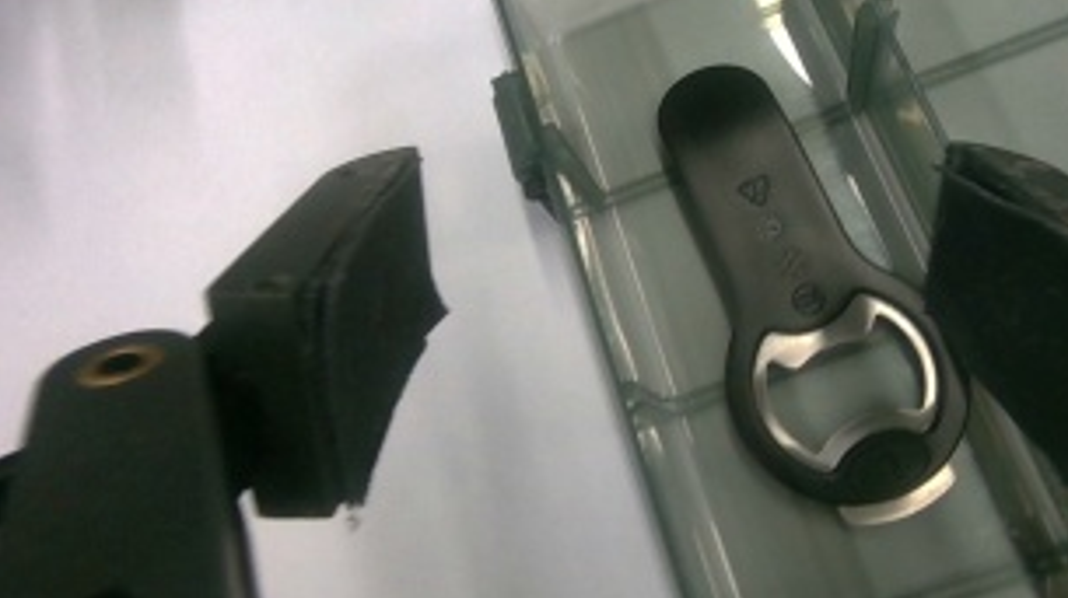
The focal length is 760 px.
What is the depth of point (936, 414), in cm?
14.5
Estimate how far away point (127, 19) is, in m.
0.227
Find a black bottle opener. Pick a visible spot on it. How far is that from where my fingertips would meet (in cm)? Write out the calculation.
Where the fingertips would meet: at (685, 257), depth ≈ 11.2 cm
Black bottle opener: at (810, 299), depth ≈ 15.2 cm
Forward = object depth − fingertip depth = 15.2 − 11.2 = 4.0 cm
Right of the fingertips ≈ 2.8 cm
Down from the fingertips ≈ 1.1 cm
Distance = √(forward² + right² + down²) = √(4.0² + 2.8² + 1.1²) = 5.0 cm
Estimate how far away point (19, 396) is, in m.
0.196
